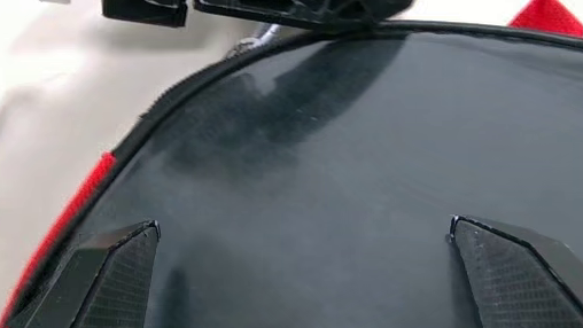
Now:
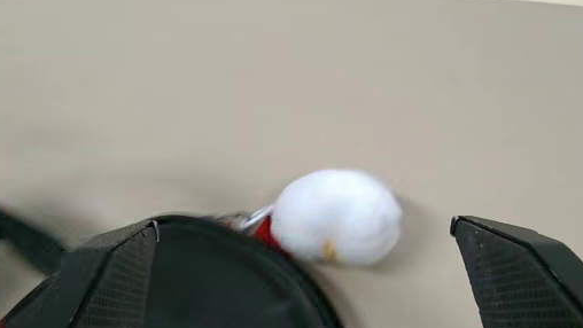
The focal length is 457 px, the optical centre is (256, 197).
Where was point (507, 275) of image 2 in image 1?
on the gripper
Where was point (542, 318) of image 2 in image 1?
on the gripper
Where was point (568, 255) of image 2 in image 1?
on the gripper
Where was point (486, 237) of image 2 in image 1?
on the gripper
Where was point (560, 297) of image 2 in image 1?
on the gripper
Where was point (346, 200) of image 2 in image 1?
out of view
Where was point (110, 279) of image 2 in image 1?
on the gripper
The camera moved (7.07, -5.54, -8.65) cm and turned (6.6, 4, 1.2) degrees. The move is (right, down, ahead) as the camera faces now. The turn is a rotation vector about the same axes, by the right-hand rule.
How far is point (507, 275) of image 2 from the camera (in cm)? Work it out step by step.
Same point in image 1: it moves with the camera, so can't triangulate
Estimated depth ≈ 8.2 cm
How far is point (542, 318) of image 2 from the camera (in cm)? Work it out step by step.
Same point in image 1: it moves with the camera, so can't triangulate
Estimated depth ≈ 7.2 cm
